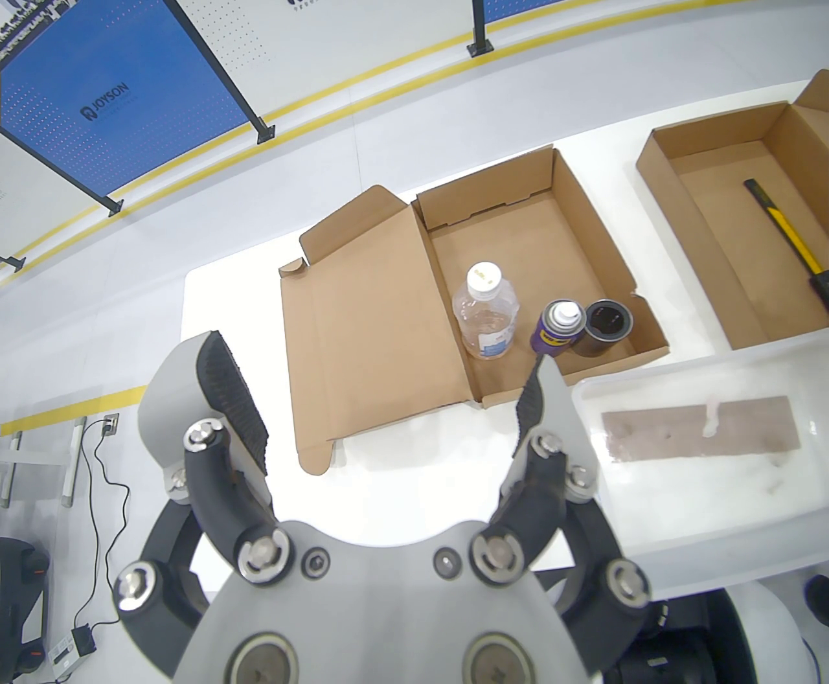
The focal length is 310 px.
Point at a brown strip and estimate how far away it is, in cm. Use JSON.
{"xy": [699, 428], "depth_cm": 34.1}
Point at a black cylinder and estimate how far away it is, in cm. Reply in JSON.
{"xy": [605, 326], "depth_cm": 34.9}
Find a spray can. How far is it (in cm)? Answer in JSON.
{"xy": [557, 326], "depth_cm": 32.5}
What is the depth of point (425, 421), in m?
0.43
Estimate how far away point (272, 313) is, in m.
0.56
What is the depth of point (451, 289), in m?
0.48
